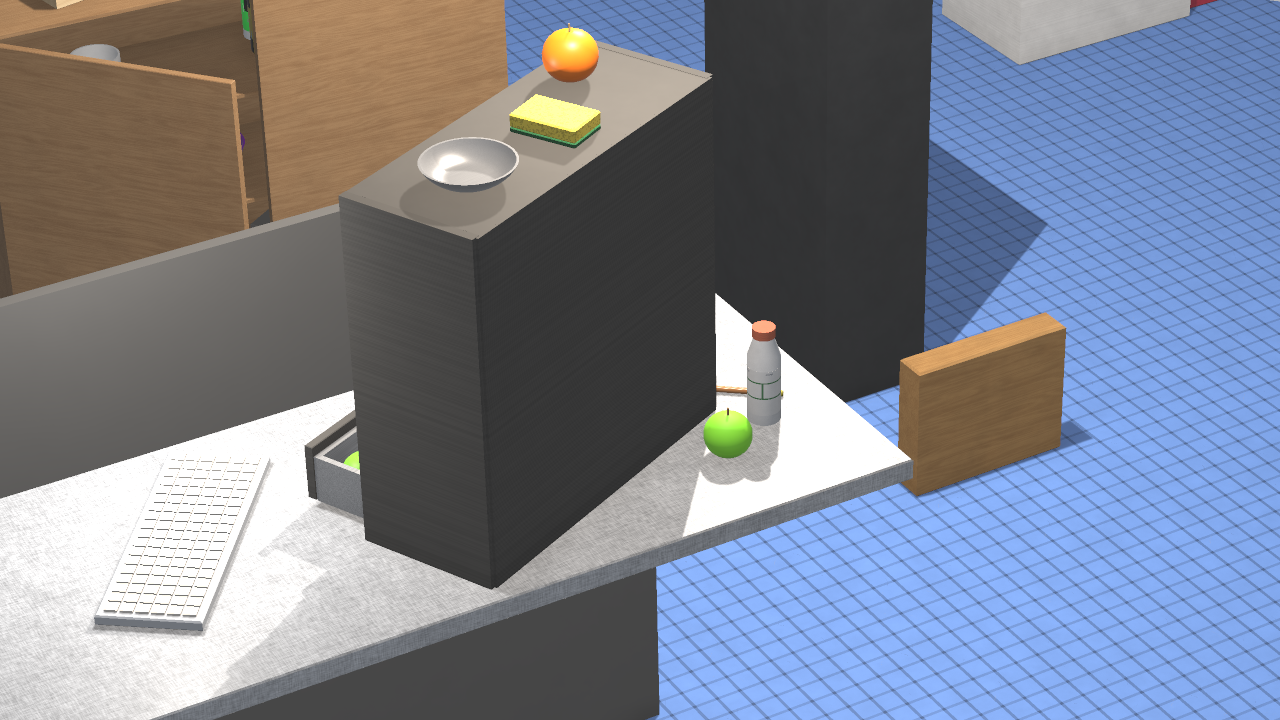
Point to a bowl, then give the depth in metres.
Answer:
(468, 163), 3.905 metres

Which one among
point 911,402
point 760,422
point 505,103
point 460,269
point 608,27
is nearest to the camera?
point 460,269

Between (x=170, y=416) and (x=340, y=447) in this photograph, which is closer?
(x=340, y=447)

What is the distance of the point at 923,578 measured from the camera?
5.489m

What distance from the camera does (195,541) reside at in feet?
13.402

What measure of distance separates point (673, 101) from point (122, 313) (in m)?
0.824

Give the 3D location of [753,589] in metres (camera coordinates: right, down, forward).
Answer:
(0.184, 0.371, 5.473)

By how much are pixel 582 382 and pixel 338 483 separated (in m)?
0.333

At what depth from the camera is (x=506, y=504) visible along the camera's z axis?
3976 millimetres

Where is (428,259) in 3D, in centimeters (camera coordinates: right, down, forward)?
(-23.9, -11.3, 381.6)

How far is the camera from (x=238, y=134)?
16.425ft

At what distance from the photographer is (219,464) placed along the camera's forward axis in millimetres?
4223

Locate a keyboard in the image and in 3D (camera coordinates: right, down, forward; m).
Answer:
(183,541), at (-0.551, 0.219, 4.081)

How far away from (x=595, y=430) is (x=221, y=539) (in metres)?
0.470

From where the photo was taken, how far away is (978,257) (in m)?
6.372

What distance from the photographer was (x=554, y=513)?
4074mm

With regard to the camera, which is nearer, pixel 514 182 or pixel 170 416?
pixel 514 182

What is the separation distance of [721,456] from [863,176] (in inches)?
62.33

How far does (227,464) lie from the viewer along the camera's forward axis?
422.5 cm
